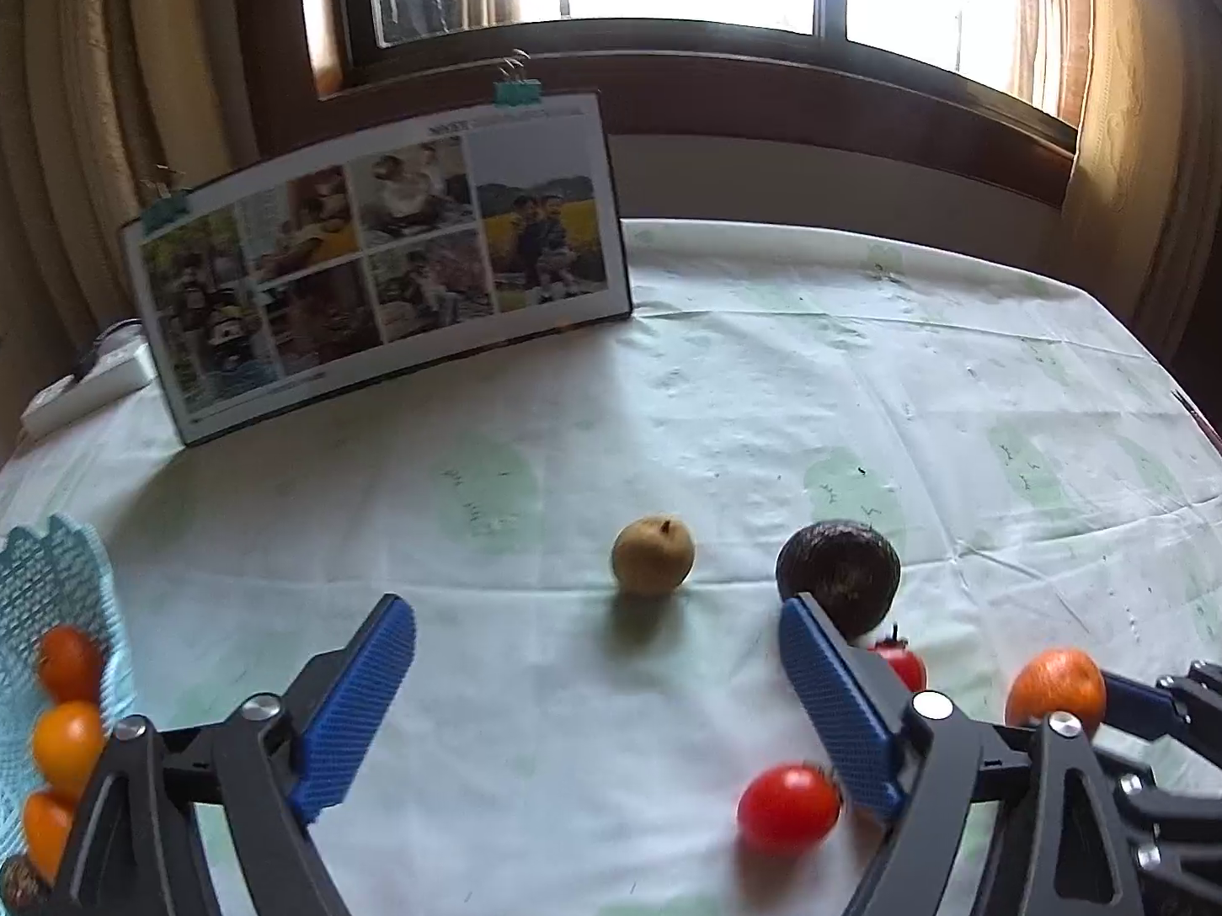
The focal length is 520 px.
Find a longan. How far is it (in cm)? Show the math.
Position in the image: (653, 553)
Opposite edges: (611, 556), (695, 556)
Size in pixels = 695 − 611 = 84 px
Real size ≈ 2.8 cm
Distance = focal length × real size / size in pixels = 520 × 2.8 / 84 = 17.3 cm
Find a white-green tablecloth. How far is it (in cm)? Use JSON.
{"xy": [767, 417], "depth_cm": 23.7}
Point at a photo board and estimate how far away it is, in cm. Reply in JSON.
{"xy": [380, 265], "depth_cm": 24.8}
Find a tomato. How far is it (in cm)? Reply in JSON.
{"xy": [790, 806], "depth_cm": 10.1}
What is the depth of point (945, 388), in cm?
25.0
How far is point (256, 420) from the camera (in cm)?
25.4
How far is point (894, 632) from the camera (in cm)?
14.9
